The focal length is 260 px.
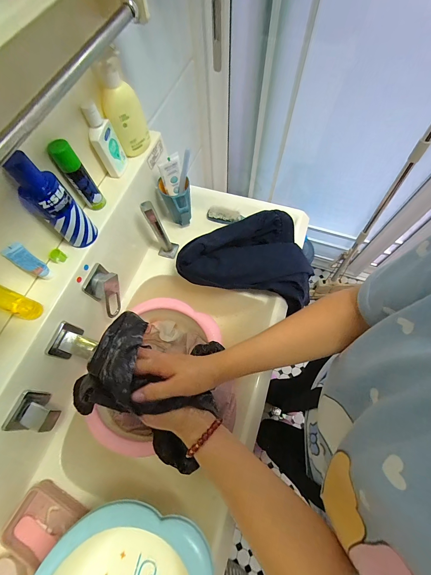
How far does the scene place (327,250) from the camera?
140.4cm

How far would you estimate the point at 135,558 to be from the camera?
0.419 meters

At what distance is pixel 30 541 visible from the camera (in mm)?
440

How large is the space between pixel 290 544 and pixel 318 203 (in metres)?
1.663

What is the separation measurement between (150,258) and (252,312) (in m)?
0.301

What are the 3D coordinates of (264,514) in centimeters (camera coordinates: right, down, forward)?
(5.0, 22.9, 25.9)

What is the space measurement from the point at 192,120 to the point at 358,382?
1024mm

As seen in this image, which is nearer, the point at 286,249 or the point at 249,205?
the point at 286,249

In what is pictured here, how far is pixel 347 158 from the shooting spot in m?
1.316

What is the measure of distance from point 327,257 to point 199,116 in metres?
0.966

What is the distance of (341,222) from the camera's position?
1726 mm

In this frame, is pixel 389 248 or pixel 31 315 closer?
pixel 31 315

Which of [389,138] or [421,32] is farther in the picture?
[389,138]

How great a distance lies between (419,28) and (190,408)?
45.91 inches

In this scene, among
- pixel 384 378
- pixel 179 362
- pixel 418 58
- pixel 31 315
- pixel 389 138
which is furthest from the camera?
pixel 389 138

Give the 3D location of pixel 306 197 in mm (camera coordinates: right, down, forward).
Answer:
(543, -536, 1532)

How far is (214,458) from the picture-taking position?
0.966 ft

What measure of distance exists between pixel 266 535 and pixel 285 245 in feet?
1.572

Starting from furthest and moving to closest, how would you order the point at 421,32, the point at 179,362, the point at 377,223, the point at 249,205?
the point at 377,223
the point at 421,32
the point at 249,205
the point at 179,362

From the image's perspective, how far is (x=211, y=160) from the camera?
1.139 m

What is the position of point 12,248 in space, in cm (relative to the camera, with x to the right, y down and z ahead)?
(-29.8, -5.7, 37.7)

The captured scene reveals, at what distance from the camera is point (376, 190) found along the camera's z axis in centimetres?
153.8

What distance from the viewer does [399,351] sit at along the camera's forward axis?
23.2cm
